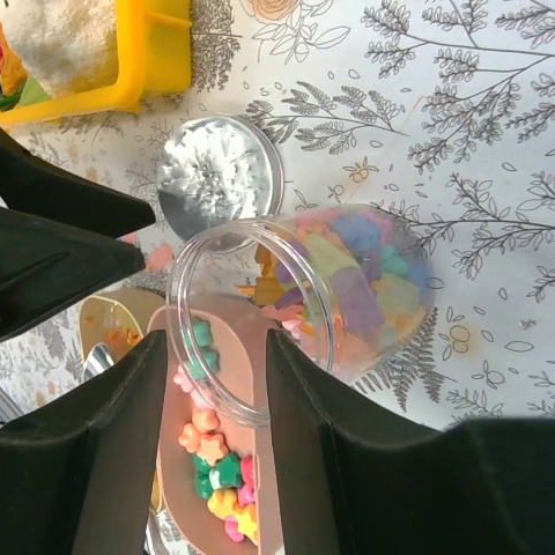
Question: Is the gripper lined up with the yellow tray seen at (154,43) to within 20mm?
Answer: no

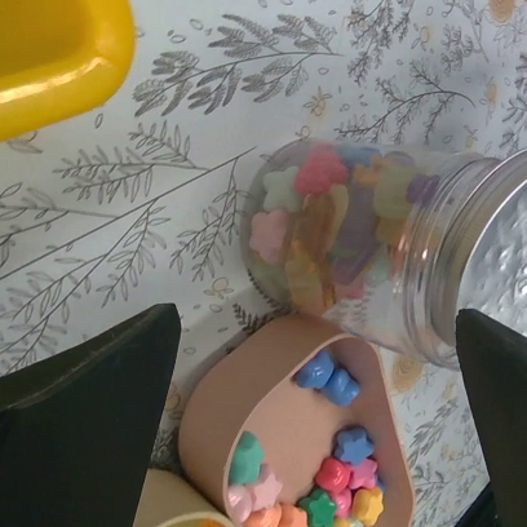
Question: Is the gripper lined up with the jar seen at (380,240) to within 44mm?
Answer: yes

